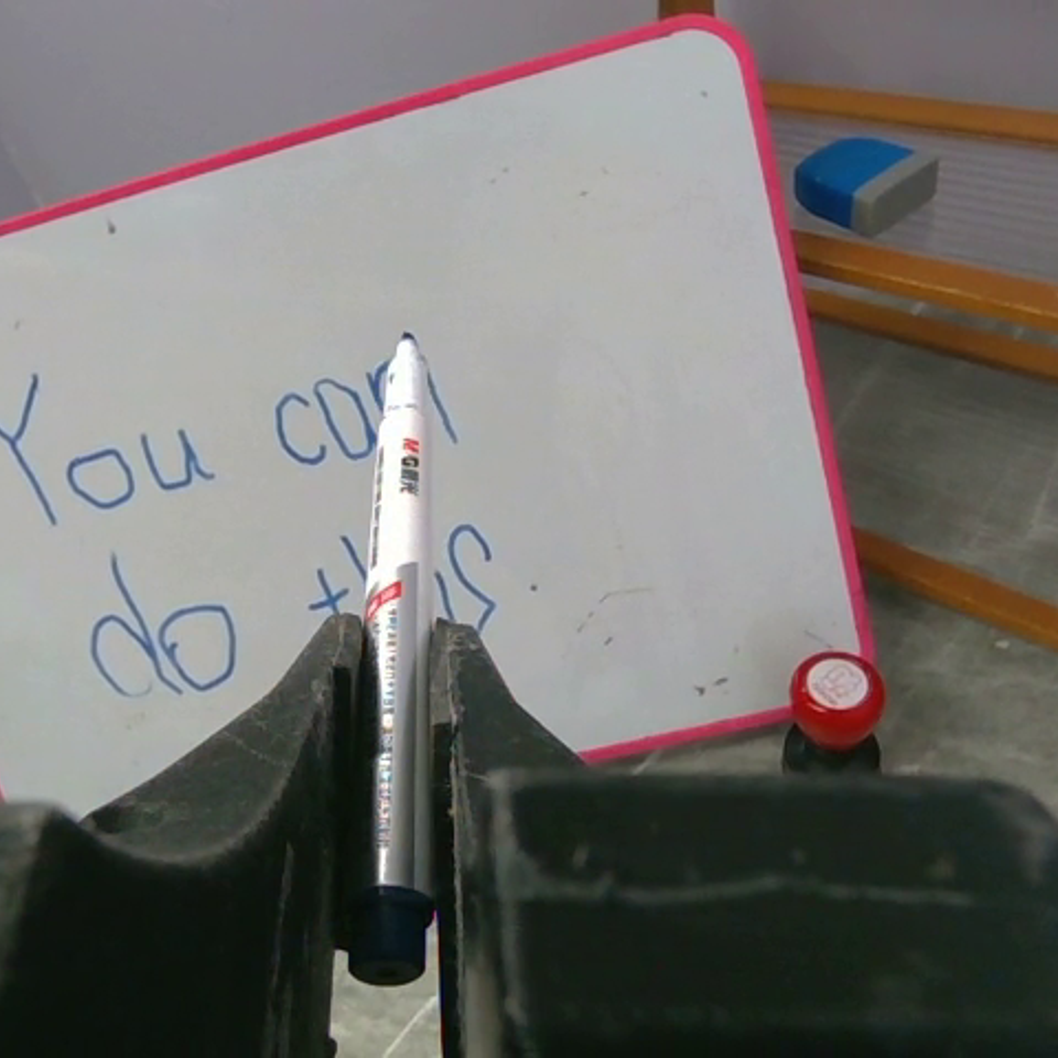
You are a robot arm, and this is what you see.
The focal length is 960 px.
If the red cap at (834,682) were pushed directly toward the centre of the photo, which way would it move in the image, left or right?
left

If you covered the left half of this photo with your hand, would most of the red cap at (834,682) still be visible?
yes

